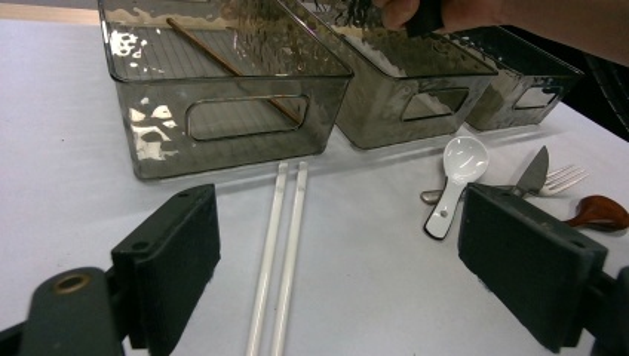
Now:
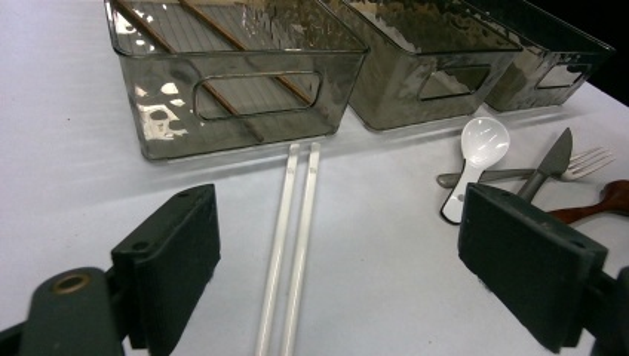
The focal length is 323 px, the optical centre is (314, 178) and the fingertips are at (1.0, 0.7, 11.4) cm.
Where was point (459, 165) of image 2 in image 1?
[441, 182]
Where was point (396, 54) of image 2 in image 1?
[379, 78]
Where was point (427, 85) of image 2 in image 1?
[411, 106]
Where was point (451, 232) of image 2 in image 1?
[434, 246]
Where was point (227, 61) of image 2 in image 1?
[219, 86]
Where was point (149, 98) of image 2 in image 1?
[142, 120]
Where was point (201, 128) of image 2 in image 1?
[192, 148]
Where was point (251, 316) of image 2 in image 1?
[240, 331]
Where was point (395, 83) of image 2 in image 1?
[379, 105]
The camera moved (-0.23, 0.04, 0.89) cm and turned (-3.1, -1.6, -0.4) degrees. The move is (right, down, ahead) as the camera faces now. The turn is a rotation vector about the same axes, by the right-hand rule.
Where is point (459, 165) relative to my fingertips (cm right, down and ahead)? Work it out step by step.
In image 1: (441, 182)
Lens distortion: small
Without the rotation = (441, 182) rotated by (3.1, 1.6, 0.4) degrees = (452, 165)
Parallax in x = 452 − 459 = -7 px, too small to triangulate
Depth by eye ≈ 28.6 cm
Right of the camera = (x − centre x) × depth ÷ focal length = (459 − 314) × 28.6 ÷ 323 = 12.8 cm
Down from the camera = (y − centre y) × depth ÷ focal length = (165 − 178) × 28.6 ÷ 323 = -1.2 cm
Offset = (right, down, depth) − fingertips = (12.8, -1.2, 28.6) − (1.0, 0.7, 11.4) = (11.8, -1.9, 17.2) cm
Between the fingers? no
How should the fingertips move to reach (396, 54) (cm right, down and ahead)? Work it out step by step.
In image 1: (379, 78)
Lens distortion: small
Without the rotation = (379, 78) rotated by (3.1, 1.6, 0.4) degrees = (391, 58)
Parallax in x = 391 − 396 = -5 px, too small to triangulate
Depth by eye ≈ 23.7 cm
Right of the camera = (x − centre x) × depth ÷ focal length = (396 − 314) × 23.7 ÷ 323 = 6.0 cm
Down from the camera = (y − centre y) × depth ÷ focal length = (54 − 178) × 23.7 ÷ 323 = -9.1 cm
Offset = (right, down, depth) − fingertips = (6.0, -9.1, 23.7) − (1.0, 0.7, 11.4) = (5.0, -9.8, 12.3) cm
Between the fingers? no
